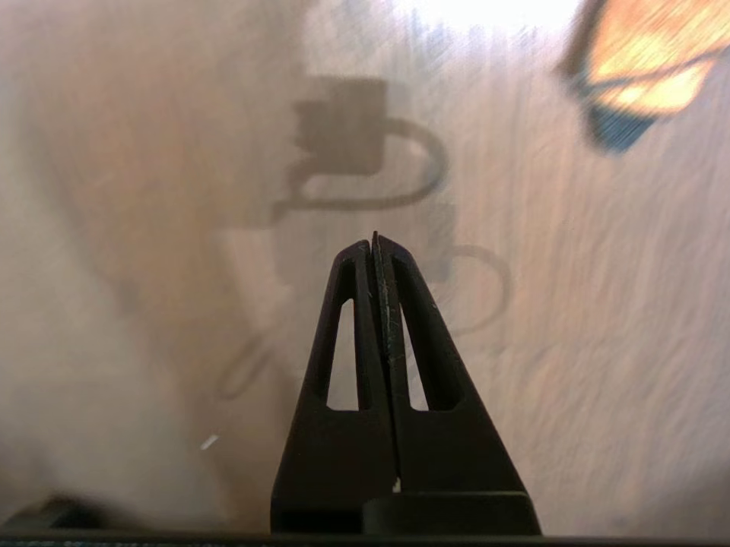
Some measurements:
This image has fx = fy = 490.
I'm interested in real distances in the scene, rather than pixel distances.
Question: How far does point x=483, y=233 sit from point x=379, y=165?
Answer: Estimated: 3.2 in.

Question: How far does point x=518, y=227 lie from the point of view of this shot?
Answer: Estimated at 12.4 in.

Question: camera to point x=379, y=165 distance pls
Answer: Maybe 11.5 in.

Question: how about point x=247, y=385, is it farther than 26 in from the camera
(Y/N)
Answer: N

Question: In three-dimensional space, how far apart are point x=518, y=227 and point x=610, y=191?
Answer: That's roughly 2.2 in.

Question: Need depth of point x=346, y=37 from the camera.
Answer: Roughly 10.1 in.

